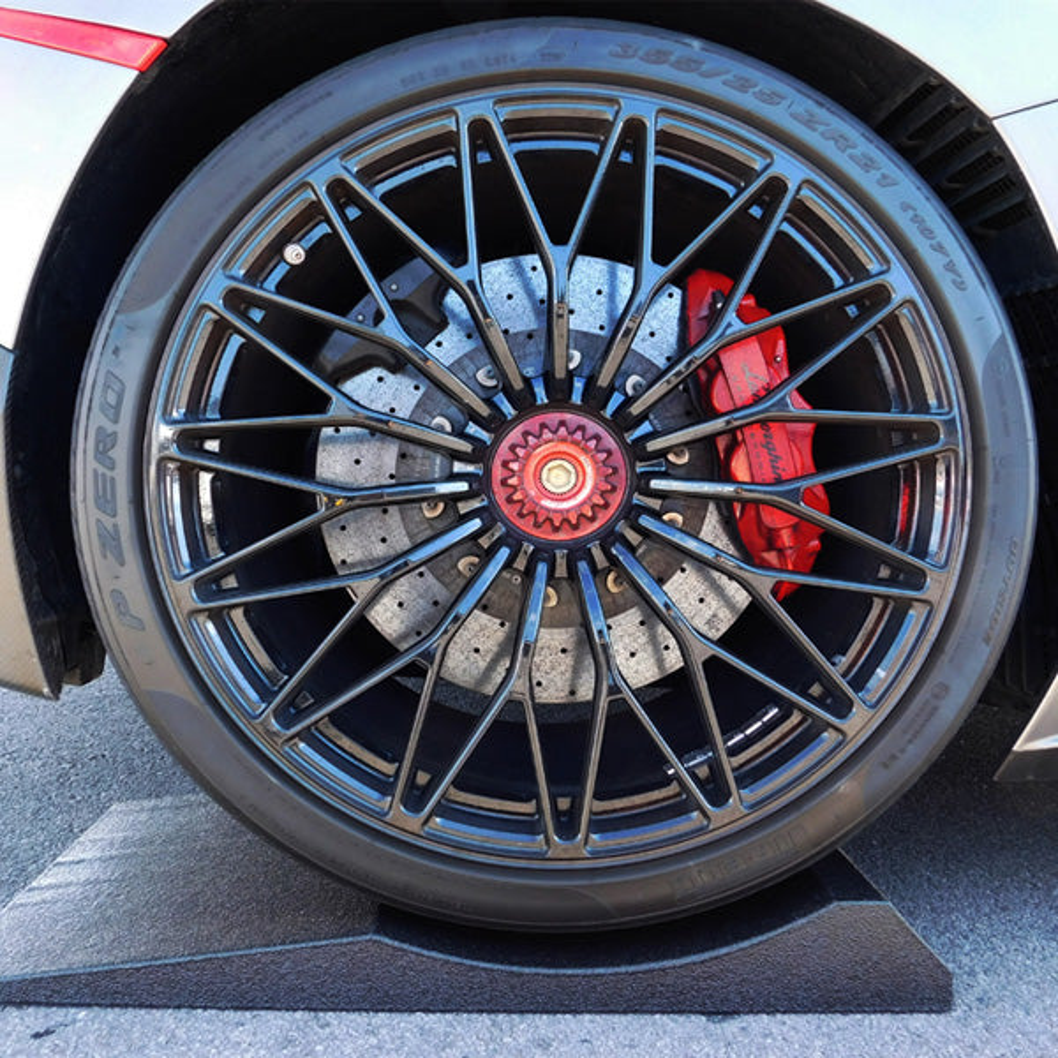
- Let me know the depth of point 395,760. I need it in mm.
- 1027 millimeters
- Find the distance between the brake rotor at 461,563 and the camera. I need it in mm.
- 1088 millimeters
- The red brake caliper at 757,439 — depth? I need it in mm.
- 1062 millimeters
